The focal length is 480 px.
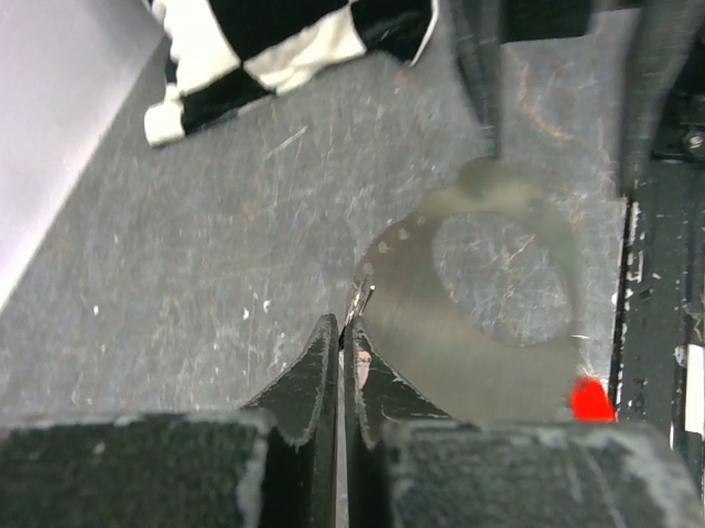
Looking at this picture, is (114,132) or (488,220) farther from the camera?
(114,132)

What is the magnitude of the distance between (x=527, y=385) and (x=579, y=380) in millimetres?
42

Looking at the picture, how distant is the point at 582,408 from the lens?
1.261ft

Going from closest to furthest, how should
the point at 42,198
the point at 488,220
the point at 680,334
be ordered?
the point at 680,334 < the point at 488,220 < the point at 42,198

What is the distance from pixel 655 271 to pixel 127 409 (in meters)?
0.530

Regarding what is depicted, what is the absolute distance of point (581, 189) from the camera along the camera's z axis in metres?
0.472

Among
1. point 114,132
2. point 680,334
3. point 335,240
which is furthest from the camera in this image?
point 114,132

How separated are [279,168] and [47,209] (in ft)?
1.154

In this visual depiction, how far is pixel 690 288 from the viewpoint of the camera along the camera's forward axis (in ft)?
1.328

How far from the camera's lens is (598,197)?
46.4 cm

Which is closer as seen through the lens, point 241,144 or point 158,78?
point 241,144

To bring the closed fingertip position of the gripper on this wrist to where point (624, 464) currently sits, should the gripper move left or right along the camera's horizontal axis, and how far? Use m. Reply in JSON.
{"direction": "right", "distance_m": 0.021}

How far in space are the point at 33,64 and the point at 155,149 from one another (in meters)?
0.190

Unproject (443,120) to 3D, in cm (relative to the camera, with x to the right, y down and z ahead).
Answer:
(10.6, -16.8, 55.6)

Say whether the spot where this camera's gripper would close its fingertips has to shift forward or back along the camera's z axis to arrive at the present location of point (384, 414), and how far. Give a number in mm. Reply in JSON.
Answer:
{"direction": "back", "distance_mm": 72}

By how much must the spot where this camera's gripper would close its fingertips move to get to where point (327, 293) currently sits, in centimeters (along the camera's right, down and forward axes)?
(-2.2, 1.1, 34.5)

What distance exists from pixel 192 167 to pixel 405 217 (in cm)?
30.7

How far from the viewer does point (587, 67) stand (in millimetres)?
536

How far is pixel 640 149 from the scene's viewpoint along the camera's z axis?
6.76 inches

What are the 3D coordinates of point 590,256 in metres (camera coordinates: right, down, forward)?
(0.220, -0.007, 0.440)

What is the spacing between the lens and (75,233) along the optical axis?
0.633 m

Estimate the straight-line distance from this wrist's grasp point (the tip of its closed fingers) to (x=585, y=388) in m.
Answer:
0.322

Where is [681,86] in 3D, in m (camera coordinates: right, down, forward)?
(0.323, -0.175, 0.466)

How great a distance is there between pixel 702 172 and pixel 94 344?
2.163ft

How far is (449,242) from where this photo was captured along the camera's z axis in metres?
0.484

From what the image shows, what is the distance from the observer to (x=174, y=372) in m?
0.500
